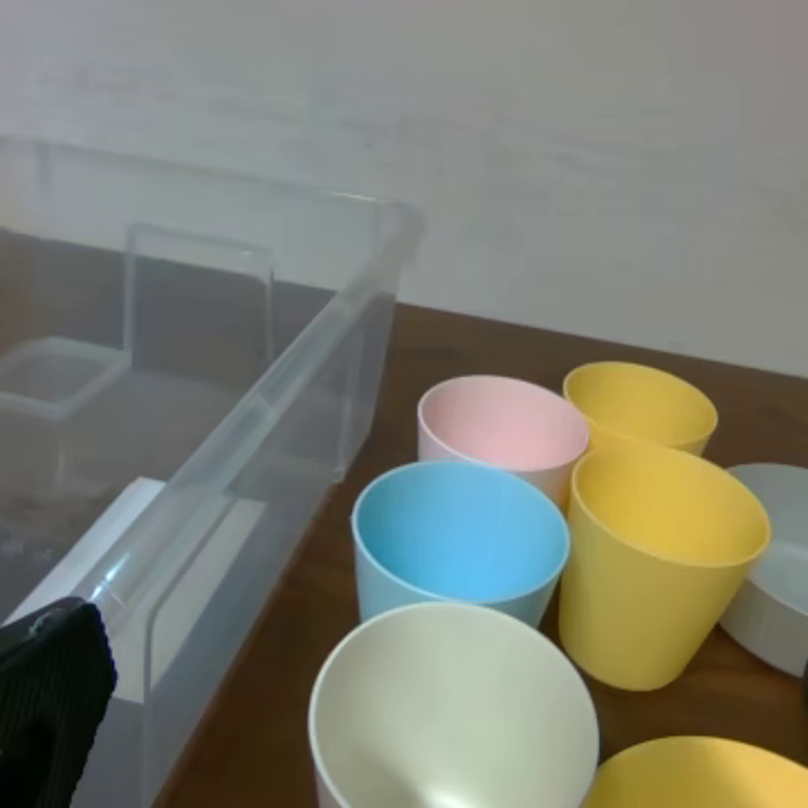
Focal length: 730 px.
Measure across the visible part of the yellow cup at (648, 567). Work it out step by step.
True size ≈ 6.8 cm
Edge pixels: (568, 515), (721, 614)
Size in the image = sqrt((721 - 568)^2 + (614 - 515)^2) = 182 px
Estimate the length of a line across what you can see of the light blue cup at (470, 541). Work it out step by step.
True size ≈ 7.7 cm
Edge pixels: (354, 537), (569, 546)
Size in the image = sqrt((569 - 354)^2 + (546 - 537)^2) = 215 px
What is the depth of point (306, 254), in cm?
41.8
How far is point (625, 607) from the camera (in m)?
0.276
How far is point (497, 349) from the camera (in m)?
0.576
